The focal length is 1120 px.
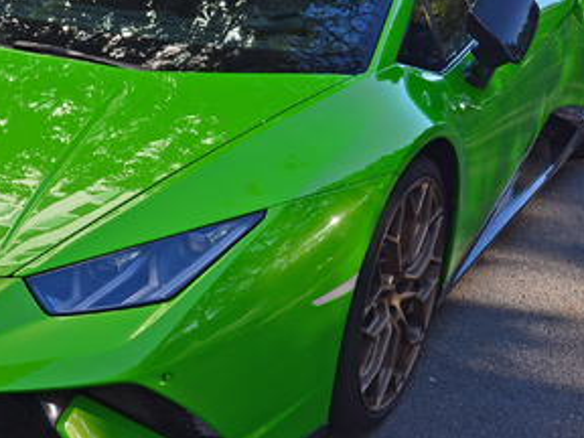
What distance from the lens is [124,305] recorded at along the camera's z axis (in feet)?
7.30

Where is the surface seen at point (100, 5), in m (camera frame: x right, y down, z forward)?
(-0.56, -0.63, 3.25)

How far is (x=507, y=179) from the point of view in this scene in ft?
13.0

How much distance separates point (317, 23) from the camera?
3.15 meters

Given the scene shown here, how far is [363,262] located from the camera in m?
2.71

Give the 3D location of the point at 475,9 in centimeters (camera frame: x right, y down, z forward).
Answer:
(56, -64, 349)

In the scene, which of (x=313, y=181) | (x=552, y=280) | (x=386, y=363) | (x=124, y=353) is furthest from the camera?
(x=552, y=280)

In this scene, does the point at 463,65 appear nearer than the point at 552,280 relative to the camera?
Yes

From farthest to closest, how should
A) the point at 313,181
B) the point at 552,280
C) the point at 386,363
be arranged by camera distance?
1. the point at 552,280
2. the point at 386,363
3. the point at 313,181

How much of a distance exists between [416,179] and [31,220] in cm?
111

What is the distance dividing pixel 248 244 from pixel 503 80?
1644 mm

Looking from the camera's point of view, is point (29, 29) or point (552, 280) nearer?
point (29, 29)

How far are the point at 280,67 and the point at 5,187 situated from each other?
87 centimetres

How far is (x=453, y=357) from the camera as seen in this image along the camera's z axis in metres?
3.58

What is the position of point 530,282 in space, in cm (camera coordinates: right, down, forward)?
(87, 23, 425)

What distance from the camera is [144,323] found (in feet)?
7.25

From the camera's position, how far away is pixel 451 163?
3.28 meters

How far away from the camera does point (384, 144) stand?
2835 mm

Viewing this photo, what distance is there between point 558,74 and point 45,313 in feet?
9.36

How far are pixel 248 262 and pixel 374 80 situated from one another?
84 cm

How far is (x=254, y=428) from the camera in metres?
2.44

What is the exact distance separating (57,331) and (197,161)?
1.80 ft

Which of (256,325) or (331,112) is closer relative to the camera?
(256,325)
